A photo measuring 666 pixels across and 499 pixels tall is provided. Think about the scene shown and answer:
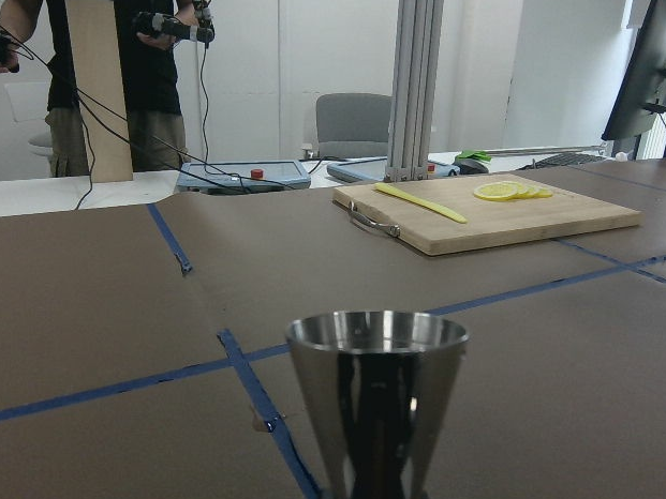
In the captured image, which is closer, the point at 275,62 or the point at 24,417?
the point at 24,417

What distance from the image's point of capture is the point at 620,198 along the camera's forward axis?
2.524ft

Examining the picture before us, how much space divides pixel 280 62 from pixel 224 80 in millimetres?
312

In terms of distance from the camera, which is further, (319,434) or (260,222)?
(260,222)

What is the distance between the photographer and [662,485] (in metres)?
0.24

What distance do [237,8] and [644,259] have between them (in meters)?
2.35

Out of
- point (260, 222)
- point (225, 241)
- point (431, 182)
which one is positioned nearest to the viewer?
point (225, 241)

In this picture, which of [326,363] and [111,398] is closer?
[326,363]

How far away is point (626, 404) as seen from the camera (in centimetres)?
29.5

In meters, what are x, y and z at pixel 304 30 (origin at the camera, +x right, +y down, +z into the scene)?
(-0.150, -1.137, 2.590)

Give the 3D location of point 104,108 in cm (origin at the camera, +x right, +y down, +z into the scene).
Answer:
(-51.8, -32.0, 113.6)

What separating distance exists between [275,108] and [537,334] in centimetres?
247.4

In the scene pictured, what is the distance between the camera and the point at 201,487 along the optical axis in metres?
0.23

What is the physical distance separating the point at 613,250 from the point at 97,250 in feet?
1.81

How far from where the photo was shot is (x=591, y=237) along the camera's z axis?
586 mm

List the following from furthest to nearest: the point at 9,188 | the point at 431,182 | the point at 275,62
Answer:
the point at 275,62 → the point at 9,188 → the point at 431,182

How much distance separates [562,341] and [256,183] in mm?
832

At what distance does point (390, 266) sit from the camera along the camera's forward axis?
0.48 metres

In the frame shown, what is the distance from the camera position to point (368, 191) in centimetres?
68.8

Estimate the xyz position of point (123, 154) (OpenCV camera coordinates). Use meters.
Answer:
(-0.492, -0.224, 1.179)

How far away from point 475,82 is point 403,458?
2799 millimetres

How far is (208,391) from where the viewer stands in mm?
296

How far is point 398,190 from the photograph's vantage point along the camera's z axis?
2.178 feet
